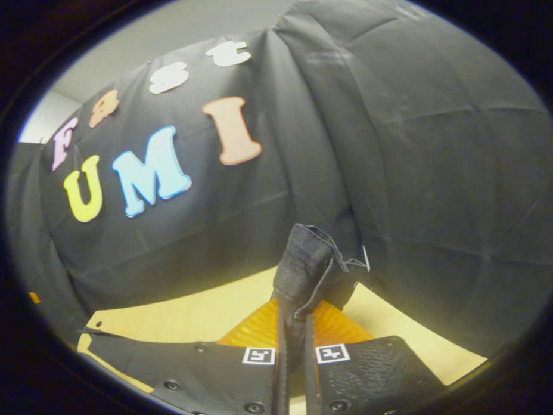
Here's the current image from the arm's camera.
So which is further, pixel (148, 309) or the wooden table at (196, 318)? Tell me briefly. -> Pixel (148, 309), it's more distant.
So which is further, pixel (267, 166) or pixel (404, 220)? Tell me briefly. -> Pixel (267, 166), it's more distant.
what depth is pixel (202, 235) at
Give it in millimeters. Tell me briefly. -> Estimated at 738 millimeters.
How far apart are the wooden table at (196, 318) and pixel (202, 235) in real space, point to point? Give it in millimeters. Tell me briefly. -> Roughly 369 millimeters in a straight line.
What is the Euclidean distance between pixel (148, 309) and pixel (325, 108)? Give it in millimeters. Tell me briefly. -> Roughly 1225 millimeters in a straight line.
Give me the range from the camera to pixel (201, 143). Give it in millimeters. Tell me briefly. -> Its depth is about 734 millimeters.
